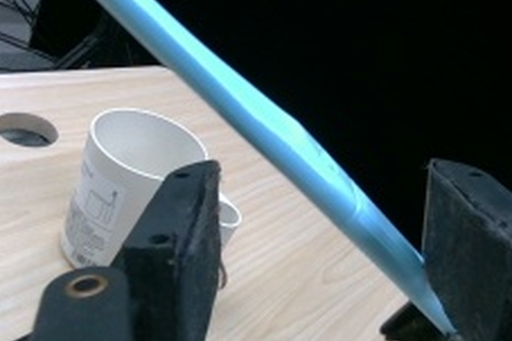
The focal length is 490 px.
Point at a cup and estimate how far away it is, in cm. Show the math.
Pixel: (138, 145)
Endpoints: (61, 235), (168, 119)
Size in the image = sqrt((168 - 61)^2 + (235 - 119)^2) = 158 px
True size ≈ 10.2 cm
Distance from the camera = focal length * true size / size in the image = 490 * 10.2 / 158 = 31.6 cm
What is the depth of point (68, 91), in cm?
48.1
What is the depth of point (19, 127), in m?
0.409
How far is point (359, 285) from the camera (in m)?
0.452
